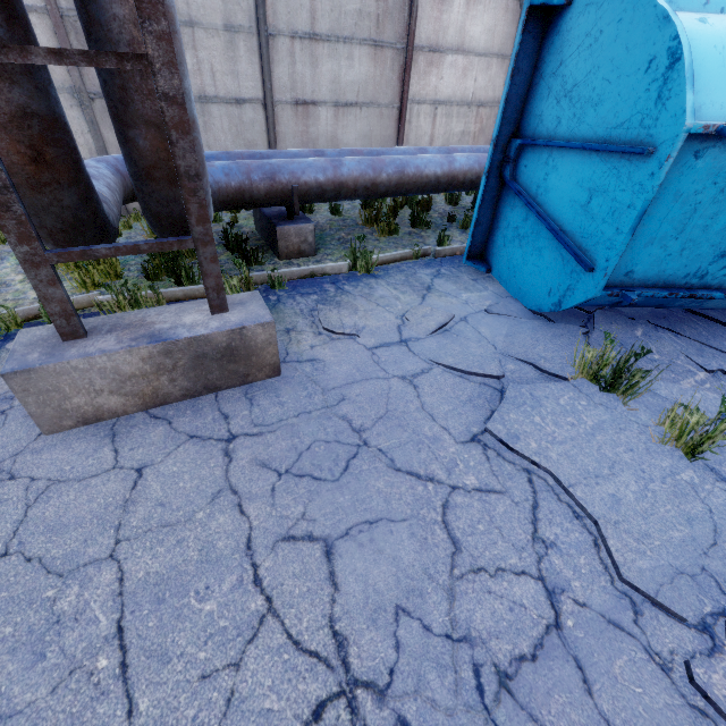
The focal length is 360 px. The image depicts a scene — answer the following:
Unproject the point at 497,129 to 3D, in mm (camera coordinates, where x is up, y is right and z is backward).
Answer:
(2732, 1575, -4254)

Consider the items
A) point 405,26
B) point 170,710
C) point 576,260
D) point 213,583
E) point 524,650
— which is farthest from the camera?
point 405,26

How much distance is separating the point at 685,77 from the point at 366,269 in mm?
3472

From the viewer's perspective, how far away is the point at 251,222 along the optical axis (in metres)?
6.87

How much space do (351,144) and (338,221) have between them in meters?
2.04

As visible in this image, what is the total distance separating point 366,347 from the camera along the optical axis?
12.2ft

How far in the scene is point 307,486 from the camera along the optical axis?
2406 millimetres

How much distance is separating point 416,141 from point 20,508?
30.5 ft

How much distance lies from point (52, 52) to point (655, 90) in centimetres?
387

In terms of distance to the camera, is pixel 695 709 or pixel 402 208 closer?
pixel 695 709

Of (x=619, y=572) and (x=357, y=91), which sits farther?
(x=357, y=91)

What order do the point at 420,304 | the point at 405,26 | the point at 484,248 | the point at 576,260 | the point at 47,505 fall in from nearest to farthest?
1. the point at 47,505
2. the point at 576,260
3. the point at 420,304
4. the point at 484,248
5. the point at 405,26

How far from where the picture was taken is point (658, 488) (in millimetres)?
2463

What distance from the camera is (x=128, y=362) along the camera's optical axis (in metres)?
2.61

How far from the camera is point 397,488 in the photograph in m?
2.42

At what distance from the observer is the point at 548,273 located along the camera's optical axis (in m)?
4.03

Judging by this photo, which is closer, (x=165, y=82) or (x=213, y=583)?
(x=213, y=583)

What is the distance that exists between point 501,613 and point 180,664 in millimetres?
1556

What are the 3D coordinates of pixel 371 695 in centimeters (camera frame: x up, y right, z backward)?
(-146, 4, -159)

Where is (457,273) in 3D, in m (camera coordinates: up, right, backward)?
(1.30, 1.39, -5.31)

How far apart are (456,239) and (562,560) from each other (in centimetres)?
559

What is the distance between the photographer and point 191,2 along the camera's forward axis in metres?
5.56

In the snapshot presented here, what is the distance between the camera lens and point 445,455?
2.65m
